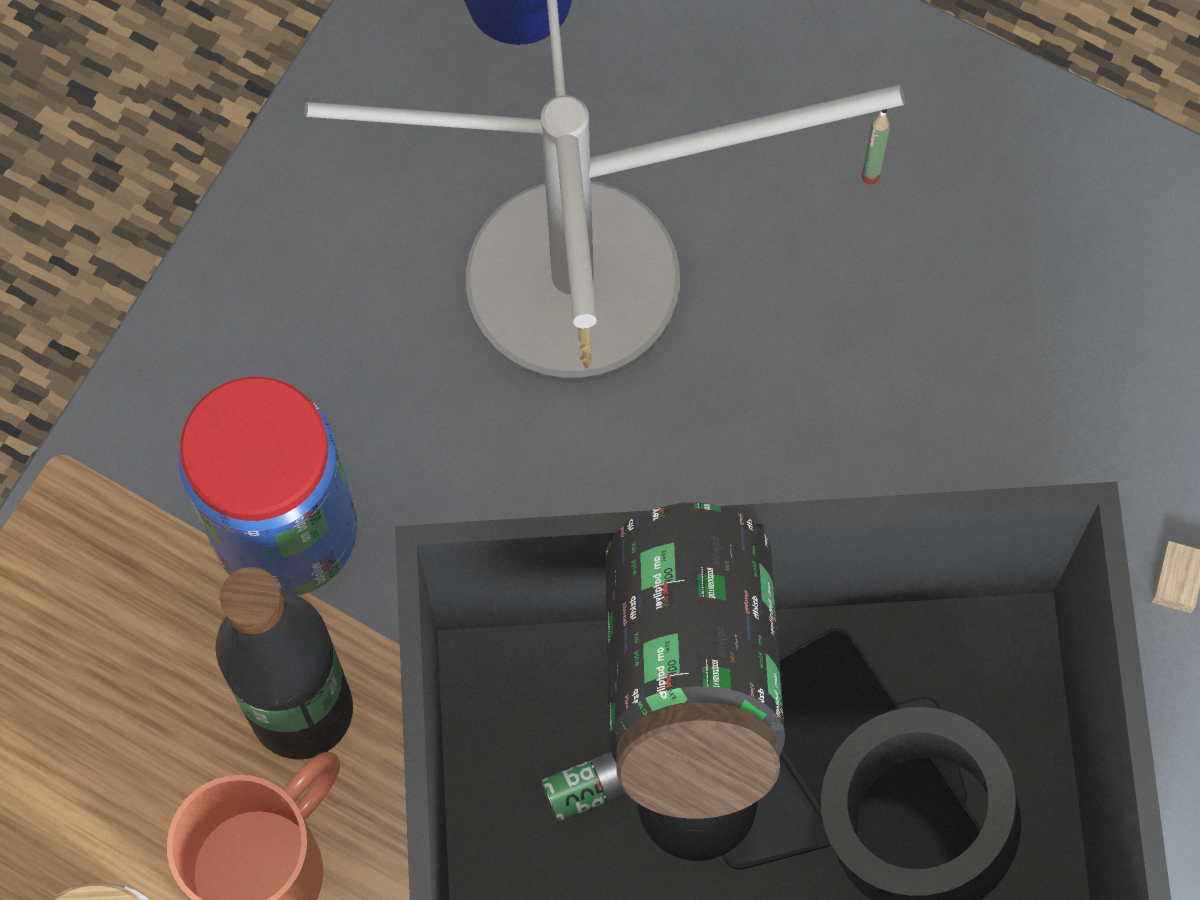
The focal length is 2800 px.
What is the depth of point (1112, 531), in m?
1.464
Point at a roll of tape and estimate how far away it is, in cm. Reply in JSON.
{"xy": [899, 746], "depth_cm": 154.1}
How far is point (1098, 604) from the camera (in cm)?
148.8
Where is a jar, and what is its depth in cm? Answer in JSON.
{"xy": [693, 661], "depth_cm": 137.3}
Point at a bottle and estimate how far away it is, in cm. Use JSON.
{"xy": [281, 666], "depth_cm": 145.0}
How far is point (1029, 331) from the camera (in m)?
1.684
